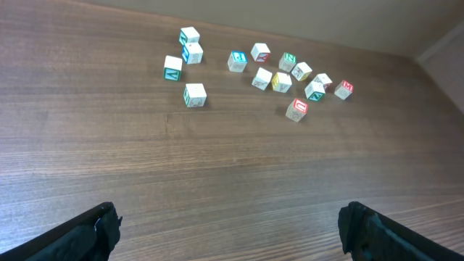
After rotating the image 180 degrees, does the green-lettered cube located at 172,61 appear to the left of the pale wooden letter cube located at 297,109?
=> no
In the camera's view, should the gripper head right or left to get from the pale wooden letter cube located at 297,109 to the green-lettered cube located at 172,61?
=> left
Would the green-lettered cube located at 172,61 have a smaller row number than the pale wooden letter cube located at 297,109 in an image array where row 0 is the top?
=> yes
